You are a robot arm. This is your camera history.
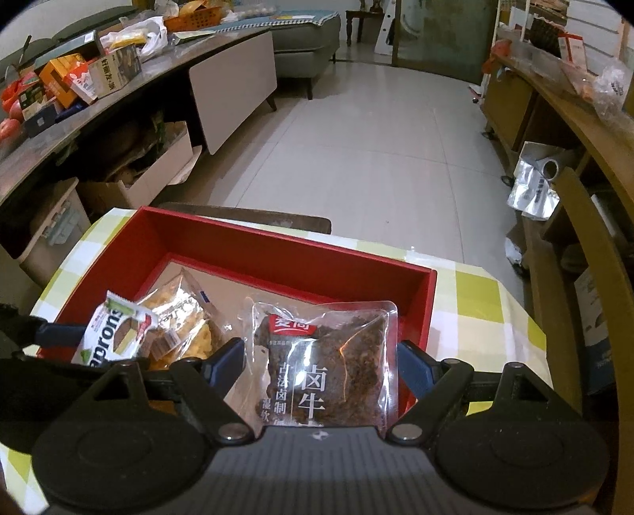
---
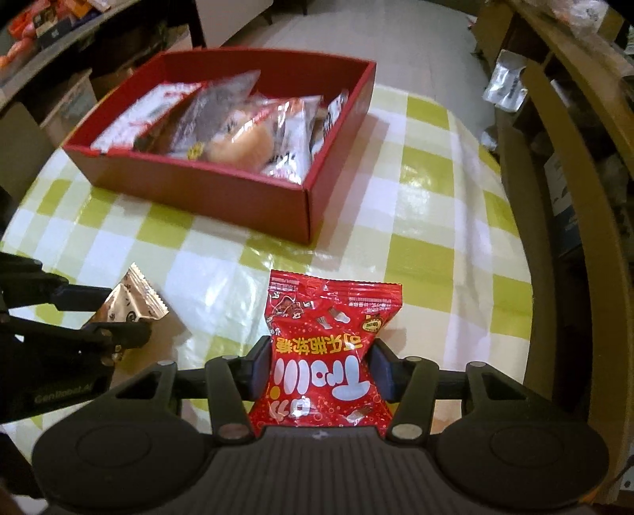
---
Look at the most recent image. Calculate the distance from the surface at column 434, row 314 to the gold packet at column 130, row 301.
220 millimeters or so.
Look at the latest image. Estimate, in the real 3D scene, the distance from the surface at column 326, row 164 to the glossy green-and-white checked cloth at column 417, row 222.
Around 98 millimeters, point to point.
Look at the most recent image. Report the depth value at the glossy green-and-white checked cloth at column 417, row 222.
The camera is 238 millimeters from the glossy green-and-white checked cloth at column 417, row 222.
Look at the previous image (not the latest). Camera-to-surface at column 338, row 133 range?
1003 millimeters from the camera.
